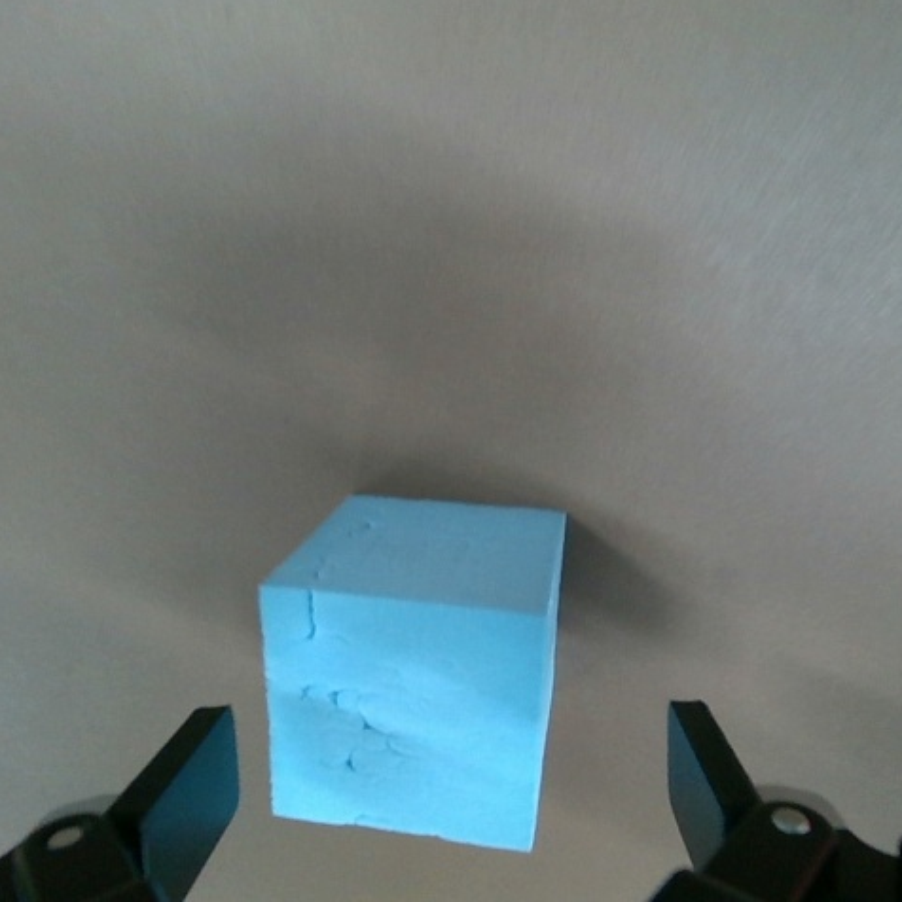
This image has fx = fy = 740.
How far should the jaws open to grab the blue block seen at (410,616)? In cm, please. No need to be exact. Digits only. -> 6
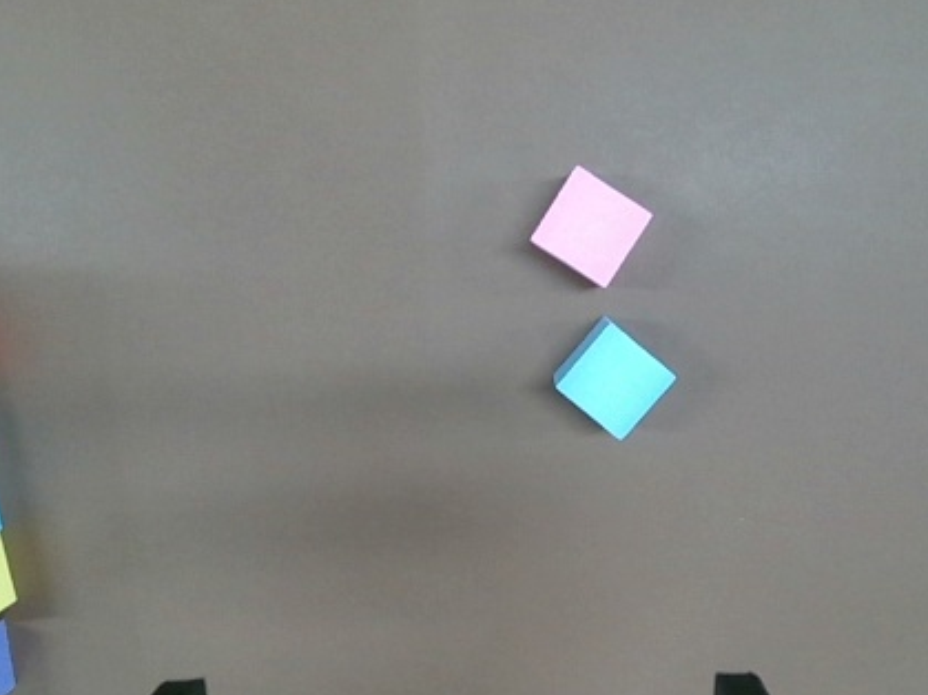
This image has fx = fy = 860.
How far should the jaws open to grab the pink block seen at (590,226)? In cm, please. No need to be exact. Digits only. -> 6
